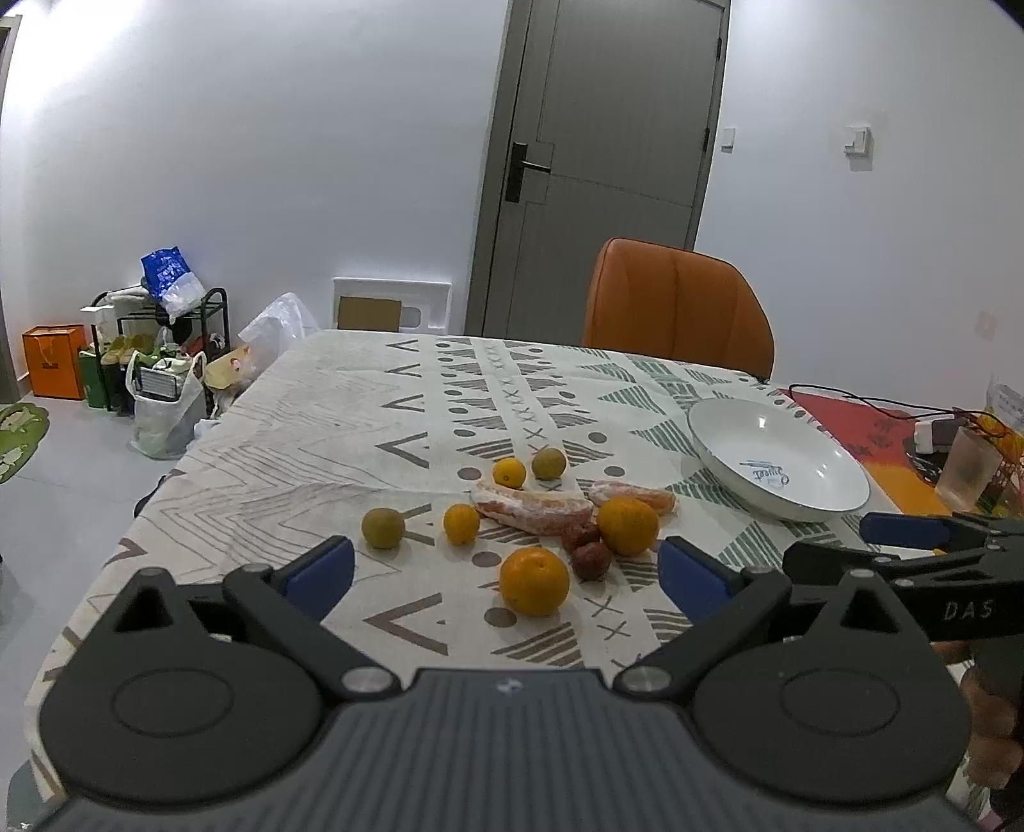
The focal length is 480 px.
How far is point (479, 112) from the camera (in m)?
1.443
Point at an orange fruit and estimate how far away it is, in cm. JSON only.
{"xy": [531, 579], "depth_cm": 24.0}
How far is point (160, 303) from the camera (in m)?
1.394
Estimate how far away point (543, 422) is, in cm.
43.5
